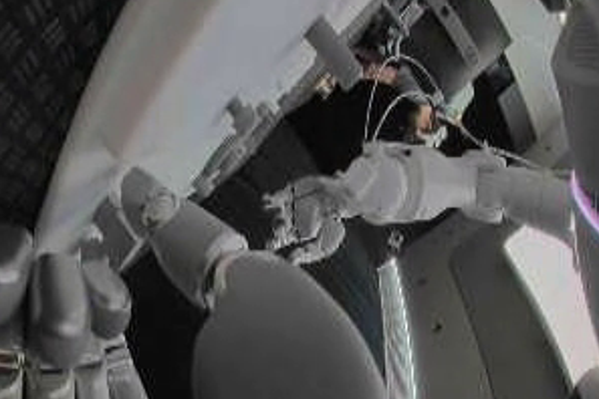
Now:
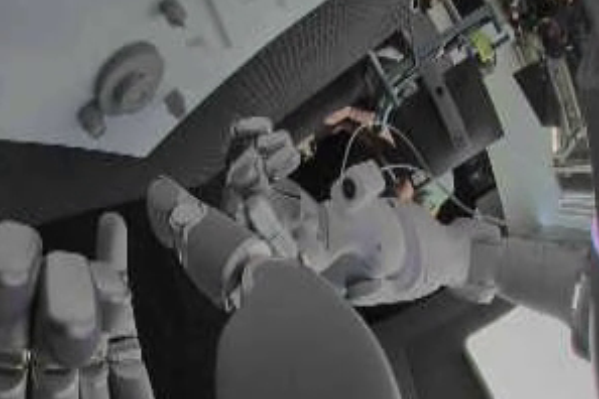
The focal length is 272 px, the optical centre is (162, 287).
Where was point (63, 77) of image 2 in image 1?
[187, 181]
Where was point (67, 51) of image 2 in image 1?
[194, 169]
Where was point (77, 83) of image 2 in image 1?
[193, 178]
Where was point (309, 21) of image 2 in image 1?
hidden
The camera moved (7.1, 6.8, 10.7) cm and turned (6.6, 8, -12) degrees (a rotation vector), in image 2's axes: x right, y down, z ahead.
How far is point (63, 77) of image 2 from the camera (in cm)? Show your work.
Same point in image 1: (187, 181)
Lens distortion: too large to triangulate
Depth by eye ≈ 16.2 cm
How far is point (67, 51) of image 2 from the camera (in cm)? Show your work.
Same point in image 1: (194, 169)
Lens distortion: too large to triangulate
Depth by eye ≈ 14.4 cm
